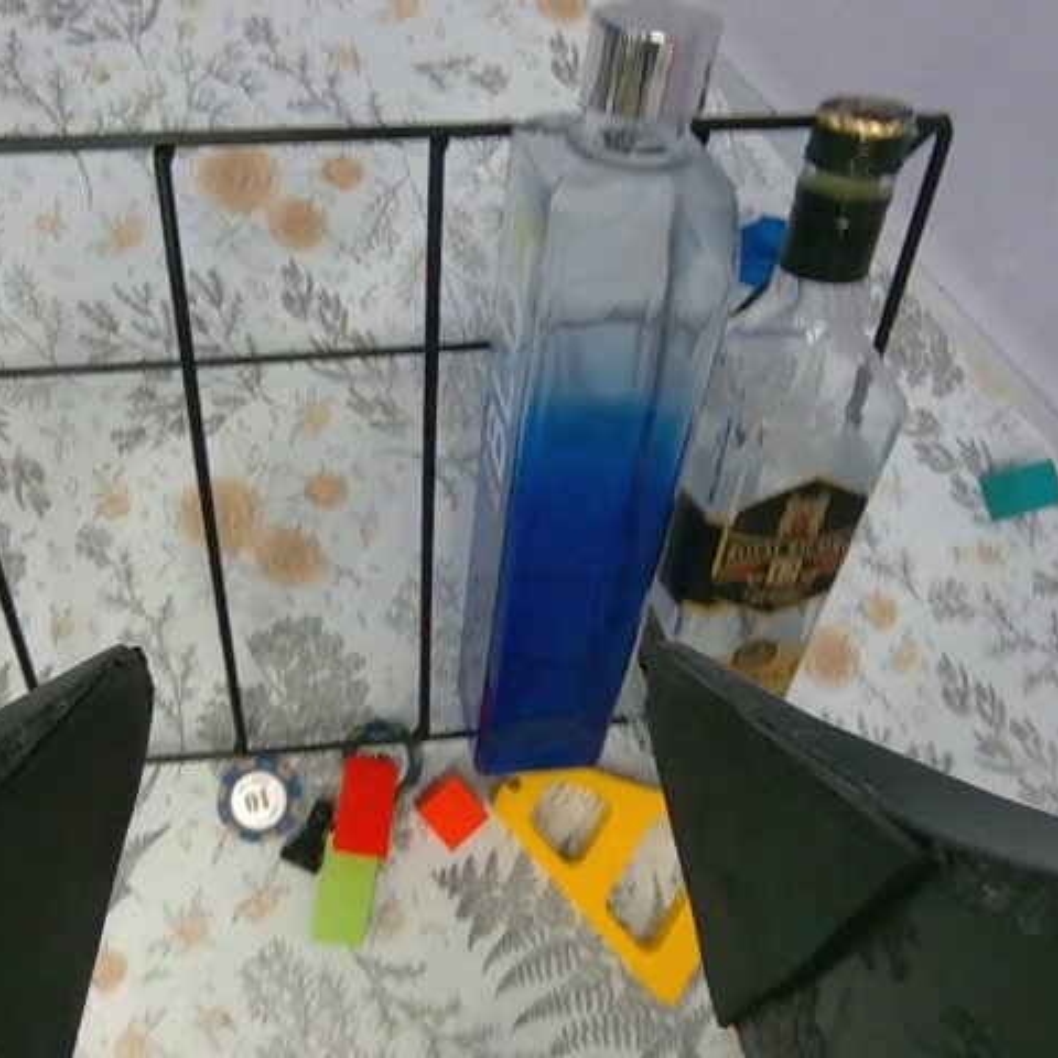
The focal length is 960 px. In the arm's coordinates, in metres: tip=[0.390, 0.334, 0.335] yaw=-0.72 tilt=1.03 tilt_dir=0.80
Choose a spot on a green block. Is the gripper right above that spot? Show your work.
Green block: at (349, 871)
Going straight down, the gripper lands at: (350, 680)
Offset right in the picture ≈ -0.002 m
Offset up in the picture ≈ -0.089 m
Picture right, in the arm's axes = (cos(yaw), sin(yaw)) = (cos(-0.72), sin(-0.72)) = (0.752, -0.659)
Picture up, in the arm's axes = (-sin(yaw), cos(yaw)) = (0.659, 0.752)
Move = offset right × picture right + offset up × picture up = -0.002 × (0.752, -0.659) + (-0.089) × (0.659, 0.752) = (-0.060, -0.066) m
Target = tip + move = (0.390, 0.334) + (-0.060, -0.066) = (0.330, 0.268) m
Length of the move = √((-0.060)² + (-0.066)²) = 0.089 m
Lined up (within 0.02 m)? 0.089 ≥ 0.02, so no
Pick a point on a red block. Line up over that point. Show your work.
Red block: at (369, 781)
Going straight down, the gripper lands at: (350, 680)
Offset right in the picture ≈ 0.008 m
Offset up in the picture ≈ -0.047 m
Picture right, in the arm's axes = (cos(yaw), sin(yaw)) = (cos(-0.72), sin(-0.72)) = (0.752, -0.659)
Picture up, in the arm's axes = (-sin(yaw), cos(yaw)) = (0.659, 0.752)
Move = offset right × picture right + offset up × picture up = 0.008 × (0.752, -0.659) + (-0.047) × (0.659, 0.752) = (-0.025, -0.041) m
Target = tip + move = (0.390, 0.334) + (-0.025, -0.041) = (0.365, 0.293) m
Length of the move = √((-0.025)² + (-0.041)²) = 0.048 m
Lined up already (within 0.02 m)? 0.048 ≥ 0.02, so no
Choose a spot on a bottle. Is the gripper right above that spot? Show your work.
Bottle: at (622, 197)
Going straight down, the gripper lands at: (350, 680)
Offset right in the picture ≈ 0.066 m
Offset up in the picture ≈ 0.125 m
Picture right, in the arm's axes = (cos(yaw), sin(yaw)) = (cos(-0.72), sin(-0.72)) = (0.752, -0.659)
Picture up, in the arm's axes = (-sin(yaw), cos(yaw)) = (0.659, 0.752)
Move = offset right × picture right + offset up × picture up = 0.066 × (0.752, -0.659) + 0.125 × (0.659, 0.752) = (0.132, 0.051) m
Target = tip + move = (0.390, 0.334) + (0.132, 0.051) = (0.522, 0.385) m
Length of the move = √(0.132² + 0.051²) = 0.142 m
Lined up (within 0.02 m)? 0.142 ≥ 0.02, so no
